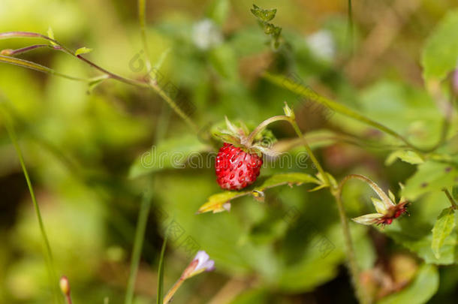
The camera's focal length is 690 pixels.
How far is the red strawberry seen at x=236, y=167 from me, looking through this camera? (Unit: millimetres) Answer in a sentence. The distance from the camera to the red strawberry seen at x=236, y=167 is 166 mm.
Estimate the extra distance from the camera to the spot at x=328, y=232 compared with the white flower seen at x=199, y=265. (Unit: millimetres) Answer in a sentence. How much farther the spot at x=328, y=232 is than the white flower seen at x=199, y=265 from the camera: 48 mm.
Measure the straight-line distance from the thin stem seen at x=336, y=106 to the green leaf seen at x=253, y=190. (Unit: millimetres) Answer in a sentence. The 3D distance between the thin stem seen at x=336, y=106 and the green leaf seen at x=253, y=190 comes to 30 mm.
Could you estimate how far the green leaf seen at x=253, y=190 is from the camera? (Unit: millimetres) Answer in a sentence. The green leaf seen at x=253, y=190 sits 169 mm from the camera.
